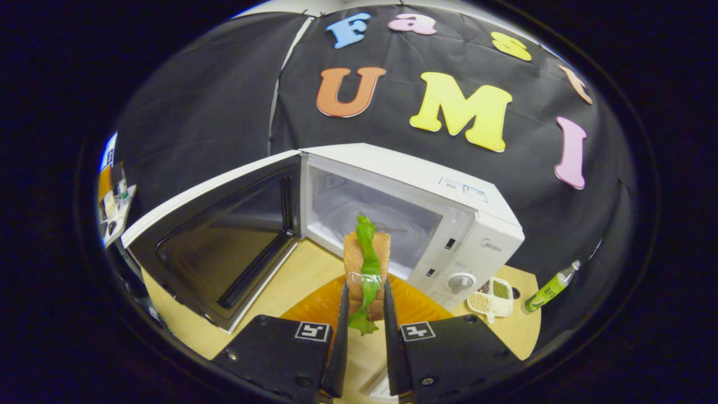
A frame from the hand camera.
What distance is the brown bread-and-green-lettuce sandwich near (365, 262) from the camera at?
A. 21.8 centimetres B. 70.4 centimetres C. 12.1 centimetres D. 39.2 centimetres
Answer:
C
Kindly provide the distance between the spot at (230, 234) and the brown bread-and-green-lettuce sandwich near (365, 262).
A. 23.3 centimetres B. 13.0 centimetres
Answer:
A
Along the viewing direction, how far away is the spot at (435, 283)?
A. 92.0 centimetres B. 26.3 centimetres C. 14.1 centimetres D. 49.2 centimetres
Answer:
B
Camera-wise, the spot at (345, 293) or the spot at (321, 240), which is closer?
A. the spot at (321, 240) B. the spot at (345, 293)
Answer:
B
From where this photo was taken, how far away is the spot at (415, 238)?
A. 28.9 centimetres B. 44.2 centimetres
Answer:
B
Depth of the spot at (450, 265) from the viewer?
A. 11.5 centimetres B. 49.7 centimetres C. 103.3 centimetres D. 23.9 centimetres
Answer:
D
